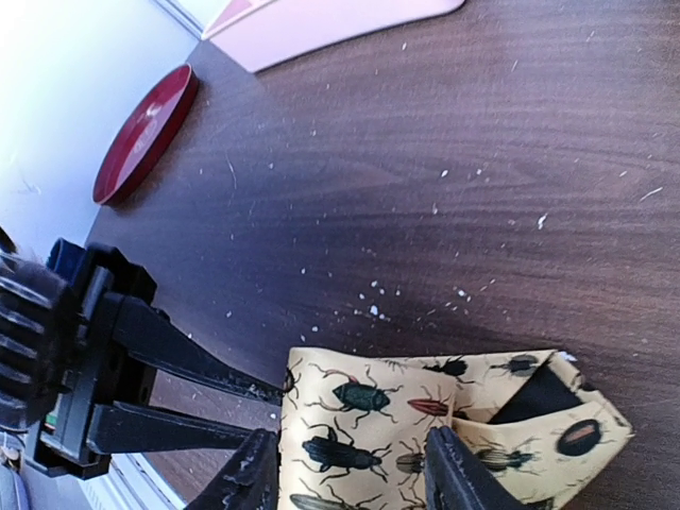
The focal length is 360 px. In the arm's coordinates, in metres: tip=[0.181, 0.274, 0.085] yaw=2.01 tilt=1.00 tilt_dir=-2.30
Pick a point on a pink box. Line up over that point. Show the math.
Pink box: at (260, 32)
Where the gripper would land: (386, 442)
Gap right in the picture ≈ -0.117 m
Gap up in the picture ≈ 0.372 m
Picture right, in the arm's axes = (cos(yaw), sin(yaw)) = (cos(2.01), sin(2.01)) = (-0.425, 0.905)
Picture up, in the arm's axes = (-sin(yaw), cos(yaw)) = (-0.905, -0.425)
Move = gap right * picture right + gap up * picture up = -0.117 * (-0.425, 0.905) + 0.372 * (-0.905, -0.425) = (-0.287, -0.264) m
Goal = tip + move = (0.181, 0.274) + (-0.287, -0.264) = (-0.106, 0.010) m
Length of the move = sqrt((-0.287)^2 + (-0.264)^2) = 0.390 m
Lined up to begin with (within 0.02 m)? 0.390 >= 0.02, so no
